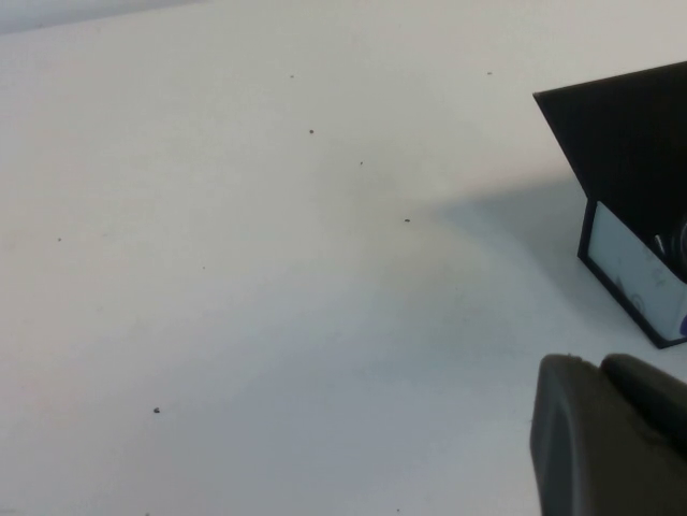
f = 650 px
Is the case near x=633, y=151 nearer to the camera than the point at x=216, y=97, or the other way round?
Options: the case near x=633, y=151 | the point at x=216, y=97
the case near x=633, y=151
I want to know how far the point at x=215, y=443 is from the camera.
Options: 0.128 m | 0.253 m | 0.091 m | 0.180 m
0.253 m
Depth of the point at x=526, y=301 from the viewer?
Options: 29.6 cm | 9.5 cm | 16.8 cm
29.6 cm
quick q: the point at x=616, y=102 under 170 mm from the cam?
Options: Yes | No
No
